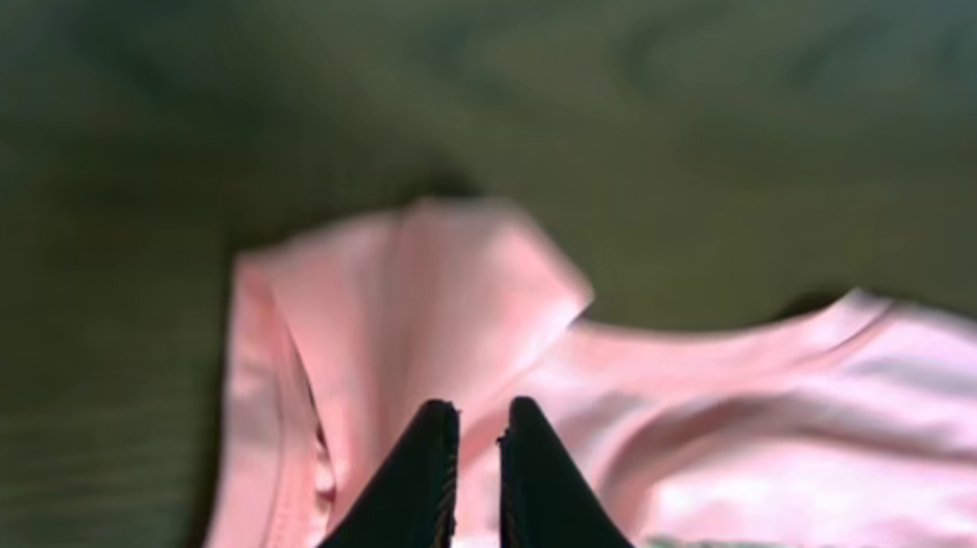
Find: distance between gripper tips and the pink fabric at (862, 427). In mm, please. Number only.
261

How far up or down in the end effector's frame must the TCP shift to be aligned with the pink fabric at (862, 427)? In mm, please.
139 down

